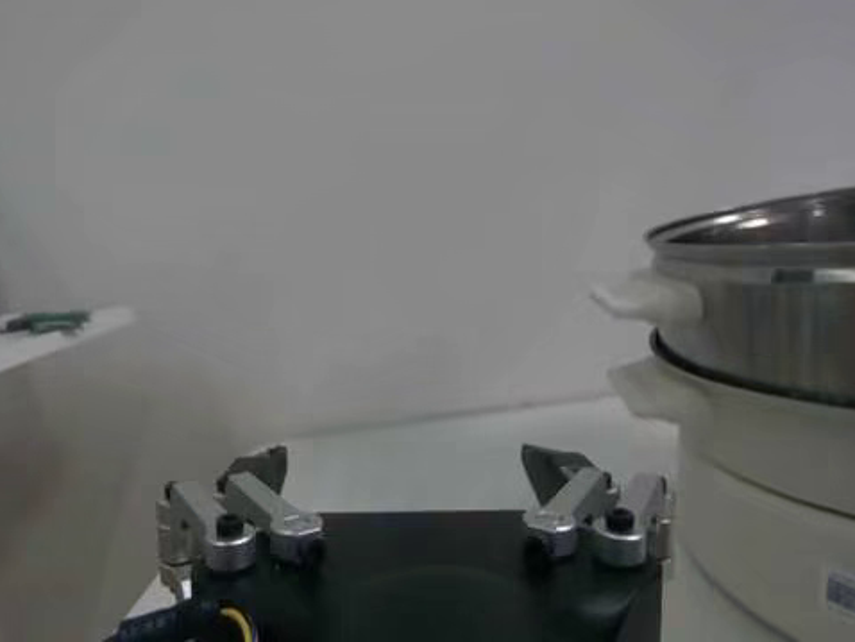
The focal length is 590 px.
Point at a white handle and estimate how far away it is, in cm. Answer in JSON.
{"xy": [650, 297], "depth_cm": 32.8}
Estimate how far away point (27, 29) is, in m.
0.705
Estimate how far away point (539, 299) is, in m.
0.706
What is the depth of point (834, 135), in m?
0.637
